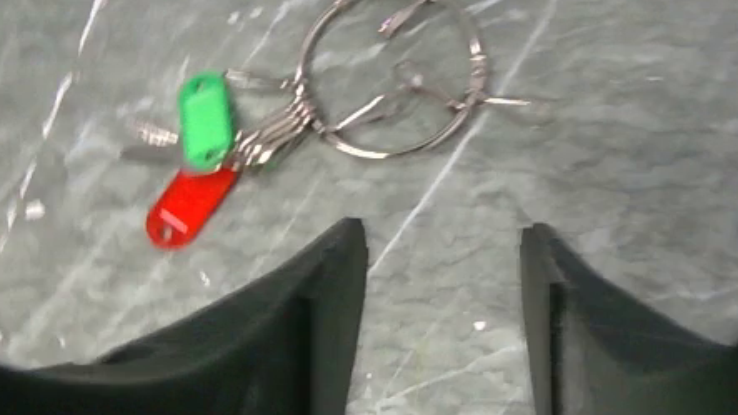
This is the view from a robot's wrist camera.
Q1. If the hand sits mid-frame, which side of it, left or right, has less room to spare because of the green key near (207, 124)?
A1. left

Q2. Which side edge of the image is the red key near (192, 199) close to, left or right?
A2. left

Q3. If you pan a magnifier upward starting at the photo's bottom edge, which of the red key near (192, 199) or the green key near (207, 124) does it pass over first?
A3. the red key

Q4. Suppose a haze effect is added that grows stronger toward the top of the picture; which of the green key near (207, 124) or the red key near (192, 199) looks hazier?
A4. the green key

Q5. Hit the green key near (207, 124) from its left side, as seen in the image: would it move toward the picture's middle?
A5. yes

